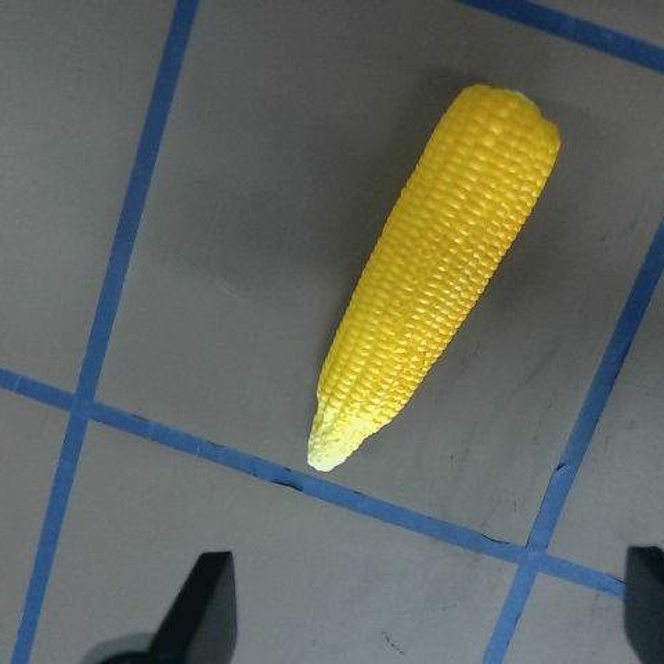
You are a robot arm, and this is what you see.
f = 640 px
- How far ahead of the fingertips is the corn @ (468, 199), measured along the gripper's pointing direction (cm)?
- 9.8 cm
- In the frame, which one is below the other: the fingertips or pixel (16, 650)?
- pixel (16, 650)
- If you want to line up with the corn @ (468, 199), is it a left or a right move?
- right
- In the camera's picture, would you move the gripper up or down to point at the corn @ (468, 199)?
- up
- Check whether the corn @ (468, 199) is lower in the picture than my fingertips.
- no
